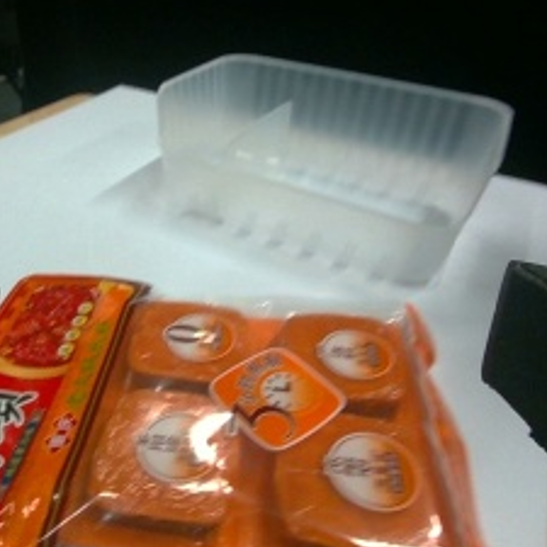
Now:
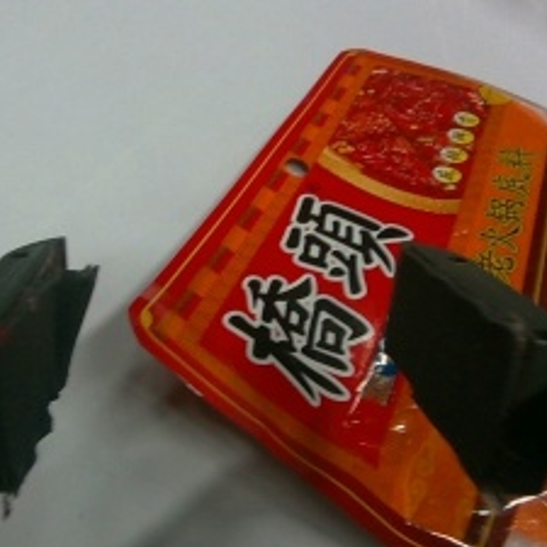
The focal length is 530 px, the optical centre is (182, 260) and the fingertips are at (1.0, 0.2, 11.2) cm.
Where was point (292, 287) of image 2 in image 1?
out of view
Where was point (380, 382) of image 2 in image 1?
[1, 490]
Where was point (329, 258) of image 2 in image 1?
out of view
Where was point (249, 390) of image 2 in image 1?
out of view
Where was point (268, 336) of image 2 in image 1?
out of view
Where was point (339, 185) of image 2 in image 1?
out of view
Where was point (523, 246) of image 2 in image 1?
[92, 384]
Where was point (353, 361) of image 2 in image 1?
out of view
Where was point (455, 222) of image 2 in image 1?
[63, 378]
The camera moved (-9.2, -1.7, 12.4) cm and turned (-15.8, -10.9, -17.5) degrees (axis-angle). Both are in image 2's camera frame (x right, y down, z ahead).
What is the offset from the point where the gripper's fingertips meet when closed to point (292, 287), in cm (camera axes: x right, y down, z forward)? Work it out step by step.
Same point in image 1: out of view, so can't triangulate
Depth: about 13.6 cm
Right of the camera = (x - centre x) * depth / focal length = (292 - 182) * 13.6 / 530 = 2.8 cm
Down from the camera = (y - centre y) * depth / focal length = (287 - 260) * 13.6 / 530 = 0.7 cm
Offset = (right, down, depth) - fingertips = (2.8, 0.7, 13.6) - (1.0, 0.2, 11.2) = (1.8, 0.5, 2.4) cm
Between the fingers? no
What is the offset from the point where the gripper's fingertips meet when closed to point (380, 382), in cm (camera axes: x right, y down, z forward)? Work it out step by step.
Same point in image 1: (1, 490)
Lens distortion: small
Without the rotation = (1, 490) rotated by (15.8, 10.9, 17.5) degrees = (82, 284)
Shift in x = 82 - 380 = -298 px
Pixels from centre = 82 - 182 = -100 px
Depth = (focal length * move right - pixels from centre * move ahead) / shift = (530 * (-9.2) - (-100) * 12.4) / (-298) = (-4876 - (-1240)) / (-298) = -3636 / (-298) = 12.2 cm
Right of the camera = (x - centre x) * depth / focal length = (380 - 182) * 12.2 / 530 = 4.6 cm
Down from the camera = (y - centre y) * depth / focal length = (382 - 260) * 12.2 / 530 = 2.8 cm
Offset = (right, down, depth) - fingertips = (4.6, 2.8, 12.2) - (1.0, 0.2, 11.2) = (3.6, 2.6, 1.0) cm
Between the fingers? no
